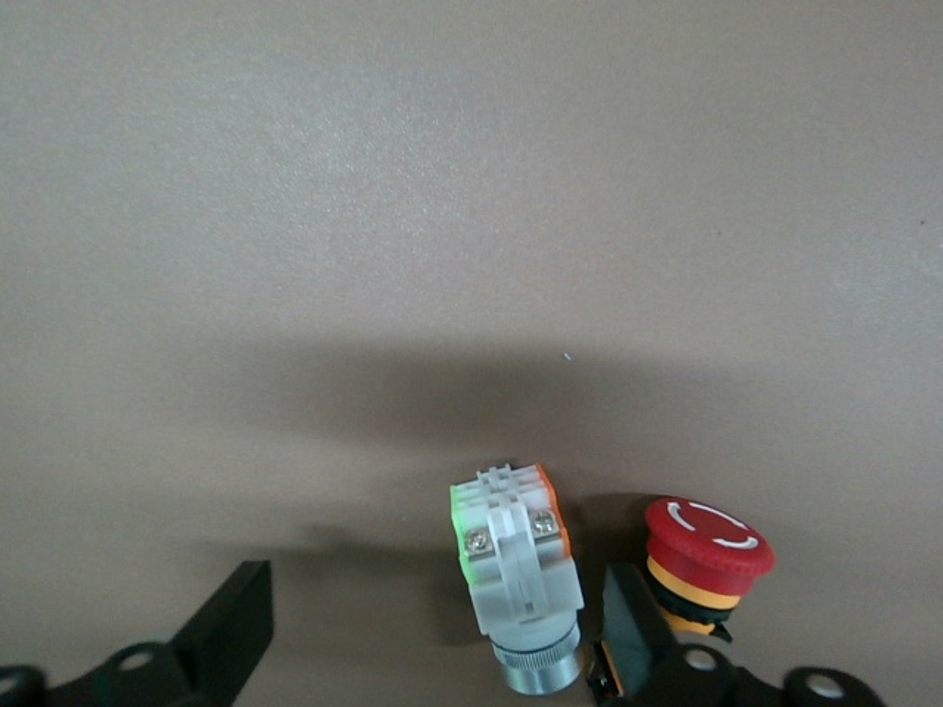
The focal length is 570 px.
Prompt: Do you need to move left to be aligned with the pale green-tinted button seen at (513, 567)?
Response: no

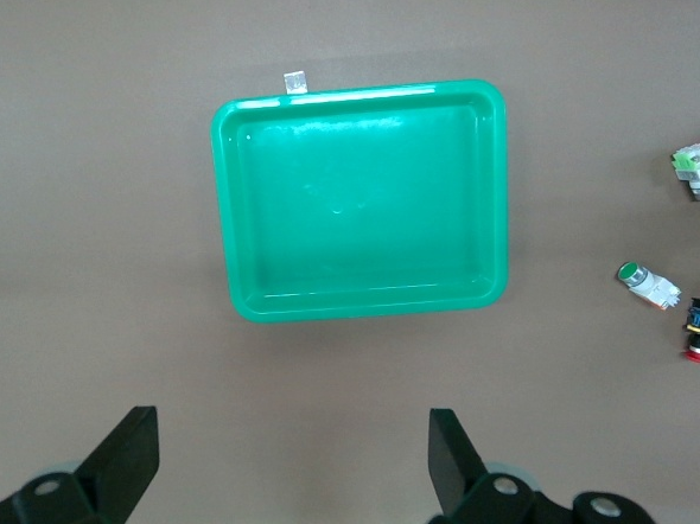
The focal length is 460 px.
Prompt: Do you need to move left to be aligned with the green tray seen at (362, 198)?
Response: no

